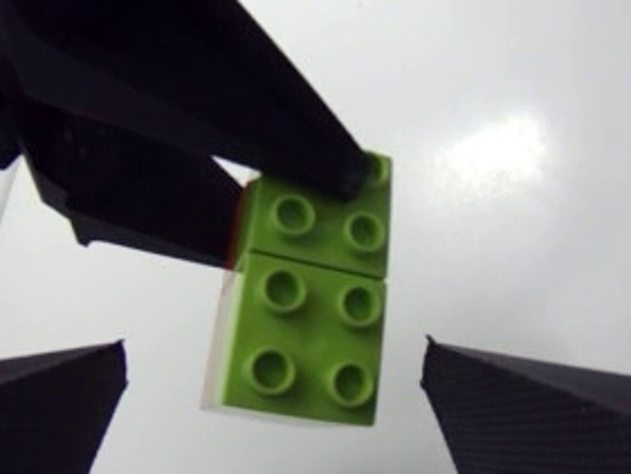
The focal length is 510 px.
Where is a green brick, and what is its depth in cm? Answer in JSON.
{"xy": [322, 230], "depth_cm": 10.7}
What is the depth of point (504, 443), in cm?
7.7
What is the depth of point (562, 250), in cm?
20.5
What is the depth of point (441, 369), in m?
0.102
